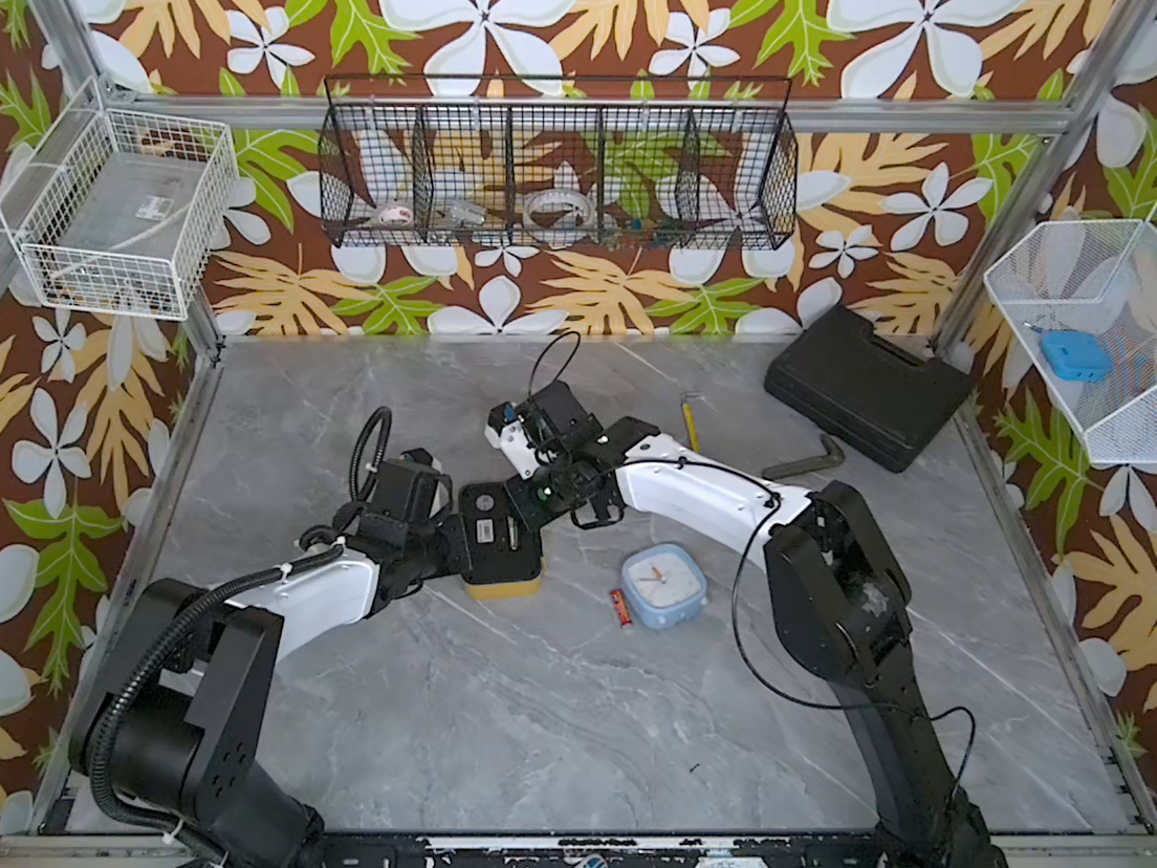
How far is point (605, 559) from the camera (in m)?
0.98
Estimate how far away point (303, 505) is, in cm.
103.5
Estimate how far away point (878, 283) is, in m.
1.18
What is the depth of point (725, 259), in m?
1.15
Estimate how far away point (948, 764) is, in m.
0.65
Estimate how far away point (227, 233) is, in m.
1.11
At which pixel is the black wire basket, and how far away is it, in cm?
(515, 157), 98.3 cm
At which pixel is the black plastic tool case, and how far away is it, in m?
(891, 399), 1.104 m
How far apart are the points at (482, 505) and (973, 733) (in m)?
0.58
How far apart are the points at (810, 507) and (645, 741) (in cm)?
39.4
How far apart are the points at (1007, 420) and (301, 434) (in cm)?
102.4
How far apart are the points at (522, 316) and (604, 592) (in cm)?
49.1
